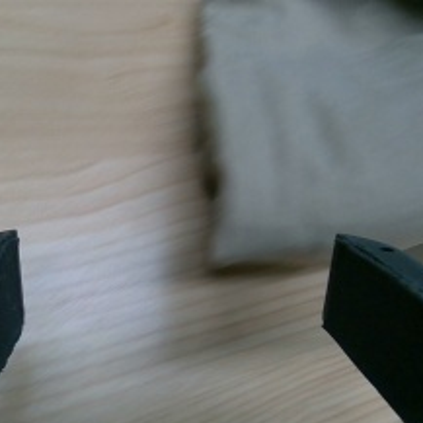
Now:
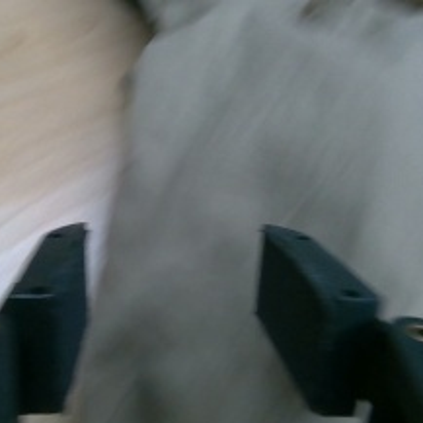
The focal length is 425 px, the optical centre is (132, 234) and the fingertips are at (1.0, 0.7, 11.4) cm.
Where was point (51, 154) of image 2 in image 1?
[189, 121]
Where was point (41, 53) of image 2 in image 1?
[184, 36]
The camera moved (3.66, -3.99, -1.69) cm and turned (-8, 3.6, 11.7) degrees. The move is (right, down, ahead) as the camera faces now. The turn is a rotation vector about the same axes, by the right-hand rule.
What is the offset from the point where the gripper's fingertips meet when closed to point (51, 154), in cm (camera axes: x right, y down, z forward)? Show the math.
Same point in image 1: (189, 121)
Lens distortion: small
Without the rotation = (189, 121) rotated by (8, -3.6, -11.7) degrees = (133, 49)
Shift in y = 49 - 154 = -105 px
Pixels from centre = 49 - 234 = -185 px
Depth = (focal length * move down - pixels from centre * move ahead) / shift = (425 * (-3.99) - (-185) * (-1.69)) / (-105) = (-1695.75 - 312.65) / (-105) = -2008.4 / (-105) = 19.1 cm
Right of the camera = (x - centre x) * depth / focal length = (51 - 132) * 19.1 / 425 = -3.6 cm
Down from the camera = (y - centre y) * depth / focal length = (154 - 234) * 19.1 / 425 = -3.6 cm
Offset = (right, down, depth) - fingertips = (-3.6, -3.6, 19.1) - (1.0, 0.7, 11.4) = (-4.6, -4.3, 7.7) cm
Between the fingers? no
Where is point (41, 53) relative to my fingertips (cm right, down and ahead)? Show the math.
Same point in image 1: (184, 36)
Lens distortion: small
Without the rotation = (184, 36) rotated by (8, -3.6, -11.7) degrees = (110, -45)
Shift in y = -45 - 53 = -98 px
Pixels from centre = -45 - 234 = -279 px
Depth = (focal length * move down - pixels from centre * move ahead) / shift = (425 * (-3.99) - (-279) * (-1.69)) / (-98) = (-1695.75 - 471.51) / (-98) = -2167.26 / (-98) = 22.1 cm
Right of the camera = (x - centre x) * depth / focal length = (41 - 132) * 22.1 / 425 = -4.7 cm
Down from the camera = (y - centre y) * depth / focal length = (53 - 234) * 22.1 / 425 = -9.4 cm
Offset = (right, down, depth) - fingertips = (-4.7, -9.4, 22.1) - (1.0, 0.7, 11.4) = (-5.7, -10.1, 10.7) cm
Between the fingers? no
